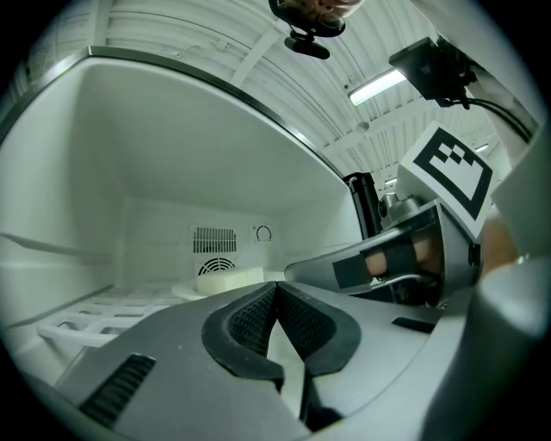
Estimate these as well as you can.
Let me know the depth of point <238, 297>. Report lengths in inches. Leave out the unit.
2.9

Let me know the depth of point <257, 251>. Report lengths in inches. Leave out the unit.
11.8

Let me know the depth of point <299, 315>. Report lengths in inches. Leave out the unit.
2.9

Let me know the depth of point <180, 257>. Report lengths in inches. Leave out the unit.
7.6

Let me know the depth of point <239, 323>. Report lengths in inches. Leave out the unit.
2.4

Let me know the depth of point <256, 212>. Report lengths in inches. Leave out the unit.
12.1

